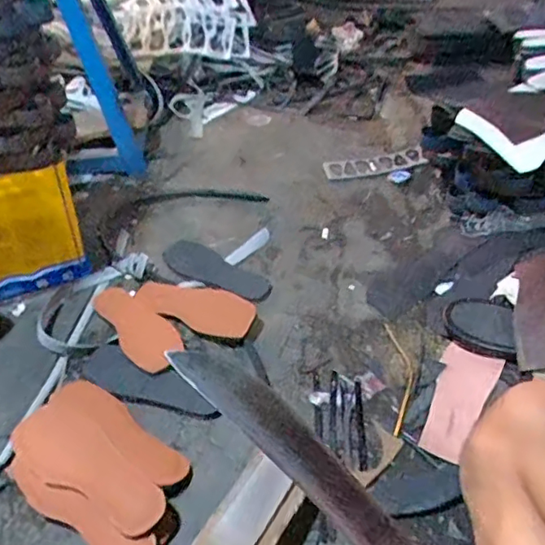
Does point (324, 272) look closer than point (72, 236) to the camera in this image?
No

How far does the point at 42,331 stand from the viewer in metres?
0.947

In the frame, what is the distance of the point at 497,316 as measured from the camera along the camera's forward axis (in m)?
0.873

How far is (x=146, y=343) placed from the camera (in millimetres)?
932

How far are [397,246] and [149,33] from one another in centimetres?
140.3

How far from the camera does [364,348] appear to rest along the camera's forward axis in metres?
0.915

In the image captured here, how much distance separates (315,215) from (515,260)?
583mm

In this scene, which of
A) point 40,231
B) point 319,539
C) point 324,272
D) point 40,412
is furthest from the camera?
point 324,272

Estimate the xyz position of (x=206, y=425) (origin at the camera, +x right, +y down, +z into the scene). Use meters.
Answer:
(-0.097, 0.223, 0.812)

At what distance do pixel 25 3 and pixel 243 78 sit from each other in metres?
1.140

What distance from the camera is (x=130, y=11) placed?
2.142m

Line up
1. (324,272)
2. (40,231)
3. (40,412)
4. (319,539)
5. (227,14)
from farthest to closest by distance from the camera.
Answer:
(227,14) → (324,272) → (40,231) → (40,412) → (319,539)

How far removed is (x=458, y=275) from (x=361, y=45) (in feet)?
4.421

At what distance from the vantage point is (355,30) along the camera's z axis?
2.147 metres

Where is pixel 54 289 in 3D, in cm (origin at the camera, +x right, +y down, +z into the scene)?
(-41.7, 3.3, 106.4)

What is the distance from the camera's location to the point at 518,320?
880mm

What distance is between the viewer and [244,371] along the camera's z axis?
0.871 m

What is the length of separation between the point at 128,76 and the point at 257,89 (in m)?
0.457

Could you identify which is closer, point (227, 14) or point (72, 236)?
point (72, 236)

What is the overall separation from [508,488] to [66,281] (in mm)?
877

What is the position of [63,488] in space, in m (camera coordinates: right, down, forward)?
(-0.268, 0.276, 0.710)

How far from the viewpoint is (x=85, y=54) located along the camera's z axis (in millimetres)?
1390

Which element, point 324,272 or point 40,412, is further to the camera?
point 324,272
